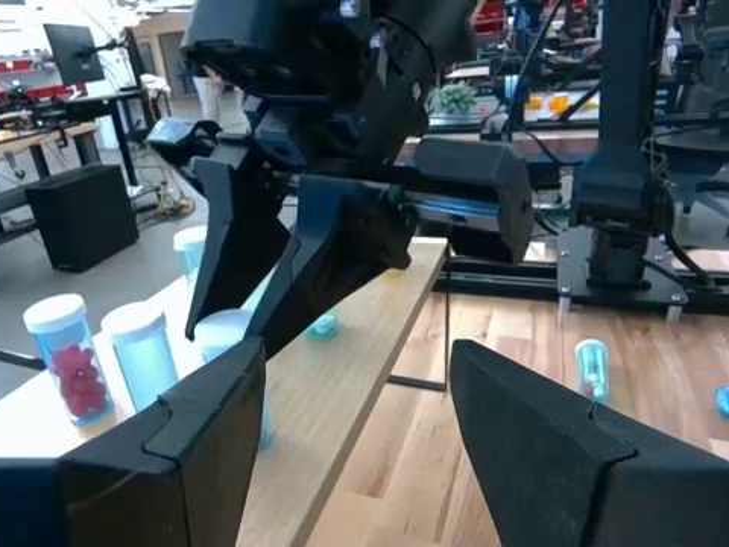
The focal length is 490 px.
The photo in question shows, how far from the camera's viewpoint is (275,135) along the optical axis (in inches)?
8.23

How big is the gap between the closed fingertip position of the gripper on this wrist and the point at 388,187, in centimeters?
10.7

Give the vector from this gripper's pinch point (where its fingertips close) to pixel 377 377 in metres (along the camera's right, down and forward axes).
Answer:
(0.006, 0.033, 0.144)

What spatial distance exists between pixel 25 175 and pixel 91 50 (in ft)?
3.54

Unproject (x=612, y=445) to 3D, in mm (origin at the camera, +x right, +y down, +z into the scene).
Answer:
(32, 22, 65)

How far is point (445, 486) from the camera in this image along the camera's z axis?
0.36 metres

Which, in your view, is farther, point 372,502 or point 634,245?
point 634,245

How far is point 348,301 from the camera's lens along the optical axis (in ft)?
1.08

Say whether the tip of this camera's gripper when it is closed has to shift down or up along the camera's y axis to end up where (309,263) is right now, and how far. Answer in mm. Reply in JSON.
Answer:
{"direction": "up", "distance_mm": 24}

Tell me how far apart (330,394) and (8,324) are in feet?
9.32

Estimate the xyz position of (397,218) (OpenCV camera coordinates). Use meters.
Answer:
(0.013, -0.024, 0.212)

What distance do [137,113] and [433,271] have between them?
465.5 centimetres

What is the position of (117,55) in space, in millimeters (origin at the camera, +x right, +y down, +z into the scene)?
(-2026, -1790, 3862)

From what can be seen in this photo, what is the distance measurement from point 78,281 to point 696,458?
10.733 ft

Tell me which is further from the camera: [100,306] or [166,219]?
[166,219]

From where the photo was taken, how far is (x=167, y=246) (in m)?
3.26

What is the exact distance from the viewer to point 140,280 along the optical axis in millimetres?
2778

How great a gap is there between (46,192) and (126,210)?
0.56 m

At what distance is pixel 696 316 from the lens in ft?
1.80

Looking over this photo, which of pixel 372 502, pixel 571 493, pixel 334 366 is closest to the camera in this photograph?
pixel 571 493

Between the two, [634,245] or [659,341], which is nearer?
[659,341]

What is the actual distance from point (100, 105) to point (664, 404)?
13.490 feet

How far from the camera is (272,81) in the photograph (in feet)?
0.64

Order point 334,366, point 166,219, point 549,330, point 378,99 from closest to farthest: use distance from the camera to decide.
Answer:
point 378,99
point 334,366
point 549,330
point 166,219

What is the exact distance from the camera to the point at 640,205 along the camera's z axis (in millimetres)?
519

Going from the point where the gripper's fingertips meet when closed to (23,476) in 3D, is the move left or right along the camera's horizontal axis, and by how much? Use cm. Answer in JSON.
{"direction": "left", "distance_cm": 2.4}

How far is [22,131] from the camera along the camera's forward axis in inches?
125.58
